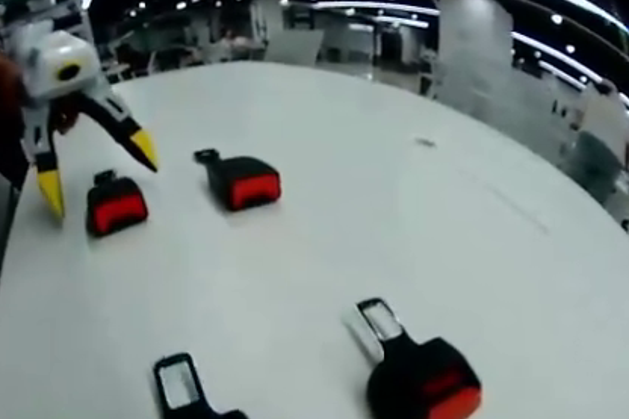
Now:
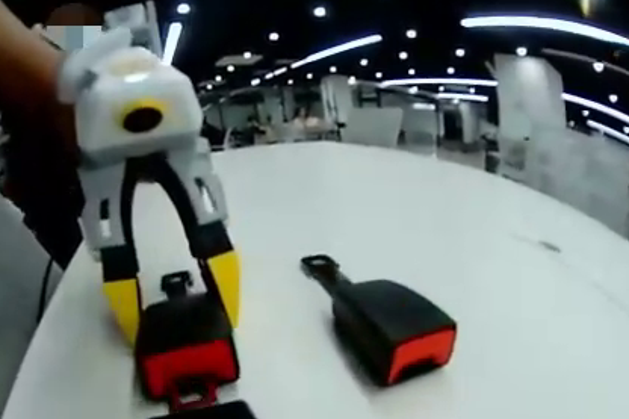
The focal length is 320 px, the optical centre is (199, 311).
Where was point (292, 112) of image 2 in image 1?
[219, 33]
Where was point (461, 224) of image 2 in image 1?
[344, 124]
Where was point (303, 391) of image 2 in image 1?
[184, 220]
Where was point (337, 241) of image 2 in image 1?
[226, 139]
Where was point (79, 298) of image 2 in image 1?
[35, 202]
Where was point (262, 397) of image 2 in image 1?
[159, 226]
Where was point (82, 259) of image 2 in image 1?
[30, 179]
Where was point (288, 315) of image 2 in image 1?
[179, 185]
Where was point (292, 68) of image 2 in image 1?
out of view
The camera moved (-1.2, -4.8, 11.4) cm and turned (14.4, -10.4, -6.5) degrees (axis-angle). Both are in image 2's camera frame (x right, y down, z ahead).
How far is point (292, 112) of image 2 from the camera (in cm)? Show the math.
Same point in image 1: (219, 33)
Lens distortion: too large to triangulate
Depth: about 462.9 cm
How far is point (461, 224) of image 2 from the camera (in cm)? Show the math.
Same point in image 1: (344, 124)
Lens distortion: too large to triangulate
Depth: about 31.1 cm
